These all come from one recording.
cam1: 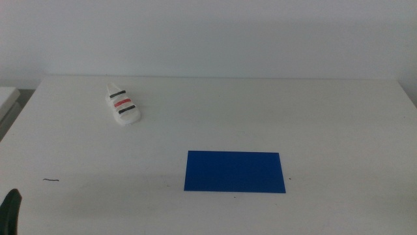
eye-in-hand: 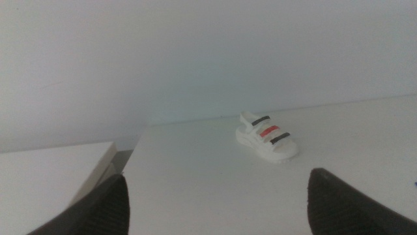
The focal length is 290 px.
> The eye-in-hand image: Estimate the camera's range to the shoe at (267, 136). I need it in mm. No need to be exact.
Maybe 474mm.
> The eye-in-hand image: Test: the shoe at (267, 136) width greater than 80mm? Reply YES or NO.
NO.
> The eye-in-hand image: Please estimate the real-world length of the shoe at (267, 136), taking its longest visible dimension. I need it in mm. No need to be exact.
Roughly 112mm at its longest.
